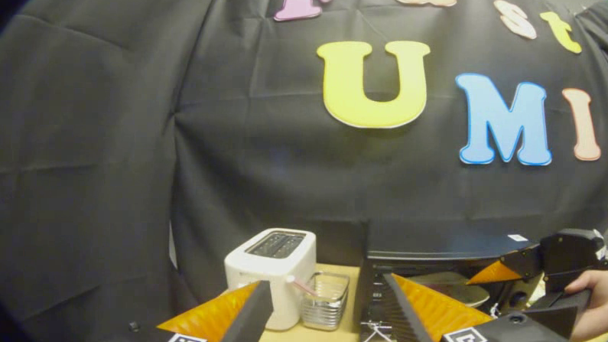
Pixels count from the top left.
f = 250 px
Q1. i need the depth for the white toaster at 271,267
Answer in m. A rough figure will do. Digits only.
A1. 0.36

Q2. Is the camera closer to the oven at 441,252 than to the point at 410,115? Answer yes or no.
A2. yes

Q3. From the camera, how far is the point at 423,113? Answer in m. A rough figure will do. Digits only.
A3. 0.63

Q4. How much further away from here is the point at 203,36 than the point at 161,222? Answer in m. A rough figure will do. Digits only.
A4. 0.13

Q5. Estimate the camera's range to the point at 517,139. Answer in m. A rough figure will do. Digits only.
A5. 0.54

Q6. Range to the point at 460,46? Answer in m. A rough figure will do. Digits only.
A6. 0.59

